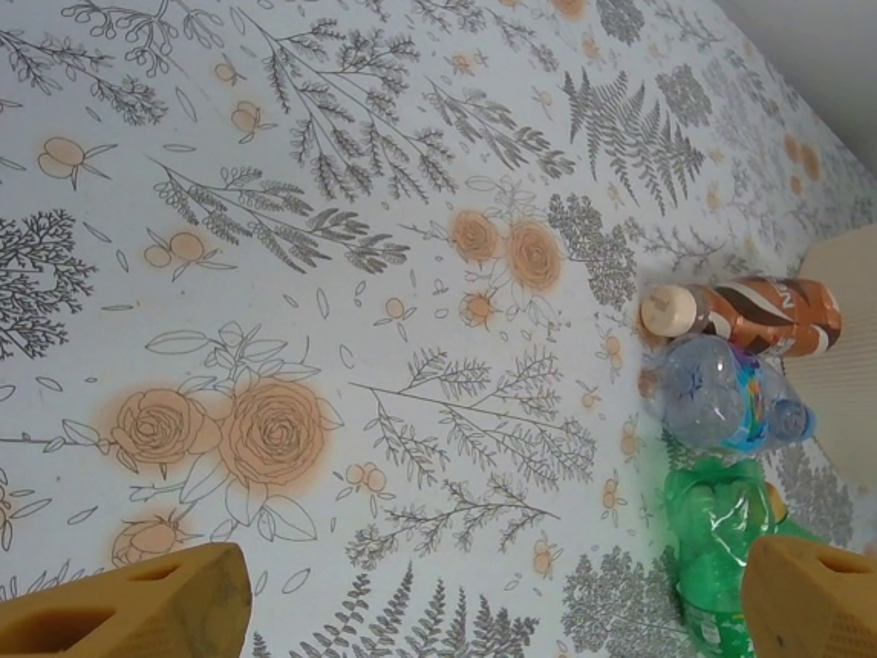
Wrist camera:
**Question:** Operator question: is the brown bottle at column 750, row 311 on the right of the gripper? Return JSON.
**Answer:** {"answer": true}

**Question:** How far ahead, along the approach direction, is the brown bottle at column 750, row 311 from the gripper fingers, in mm? Roughly is fine. Return JSON.
**Answer:** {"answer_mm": 296}

